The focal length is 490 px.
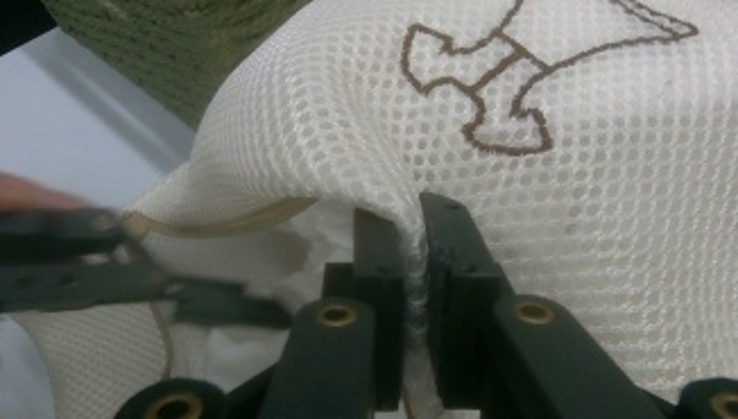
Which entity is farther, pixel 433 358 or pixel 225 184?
pixel 225 184

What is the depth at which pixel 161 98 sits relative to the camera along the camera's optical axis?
0.321m

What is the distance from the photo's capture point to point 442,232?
0.090 m

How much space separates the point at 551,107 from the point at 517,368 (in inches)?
2.83

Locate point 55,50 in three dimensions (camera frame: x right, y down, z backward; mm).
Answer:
(-245, -124, -375)

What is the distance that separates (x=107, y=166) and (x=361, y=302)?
28.8 centimetres

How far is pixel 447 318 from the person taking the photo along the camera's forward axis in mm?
79

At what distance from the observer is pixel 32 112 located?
340mm

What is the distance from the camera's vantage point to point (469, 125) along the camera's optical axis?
11.6 cm

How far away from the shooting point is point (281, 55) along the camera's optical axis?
0.387ft

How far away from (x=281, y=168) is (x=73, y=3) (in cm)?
31.5

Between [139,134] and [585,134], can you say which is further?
[139,134]

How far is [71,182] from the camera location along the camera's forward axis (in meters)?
0.302

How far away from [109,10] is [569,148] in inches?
11.18

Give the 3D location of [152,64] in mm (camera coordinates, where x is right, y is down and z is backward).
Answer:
(-130, -87, -291)

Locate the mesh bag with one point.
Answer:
[607,191]

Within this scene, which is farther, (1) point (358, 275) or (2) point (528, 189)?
(2) point (528, 189)

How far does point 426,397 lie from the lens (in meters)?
0.094
